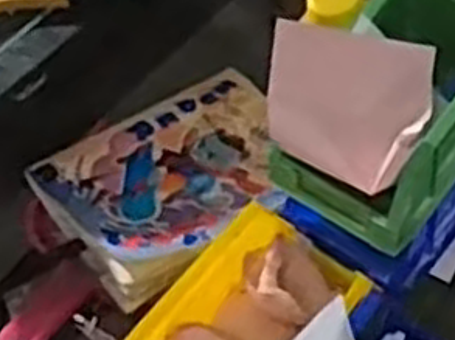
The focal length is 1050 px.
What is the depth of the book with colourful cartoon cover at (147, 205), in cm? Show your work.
Edges: (66, 238), (259, 89)
Physical span ~ 19.9 cm
Span in the image = sqrt((259 - 66)**2 + (238 - 89)**2) = 244 px
Distance from the camera = focal length * physical span / span in the image = 1050 * 19.9 / 244 = 85.6 cm
